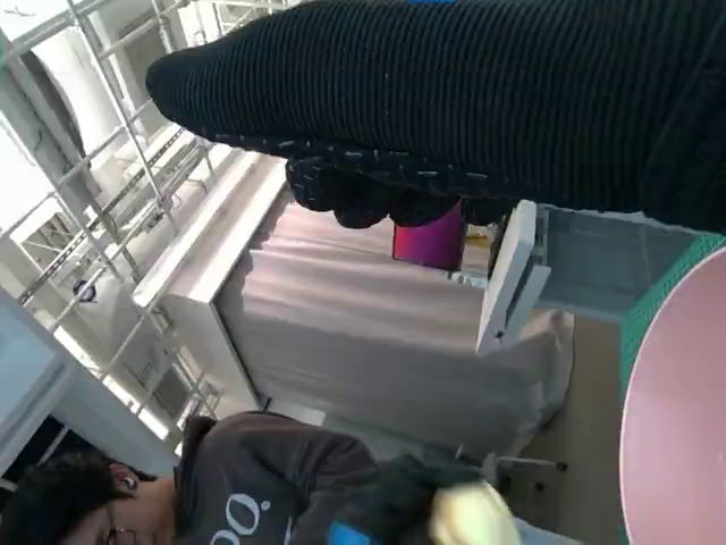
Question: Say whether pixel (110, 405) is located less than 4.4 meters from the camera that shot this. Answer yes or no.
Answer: yes

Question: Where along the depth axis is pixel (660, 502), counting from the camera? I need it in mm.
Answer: Around 258 millimeters.

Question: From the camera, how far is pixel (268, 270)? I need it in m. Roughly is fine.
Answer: It's 3.56 meters away.

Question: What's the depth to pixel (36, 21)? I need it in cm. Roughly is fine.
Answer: Looks like 217 centimeters.

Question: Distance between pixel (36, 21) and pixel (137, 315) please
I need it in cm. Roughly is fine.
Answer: Best guess: 184 centimeters.

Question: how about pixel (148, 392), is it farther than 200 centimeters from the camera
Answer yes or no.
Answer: yes

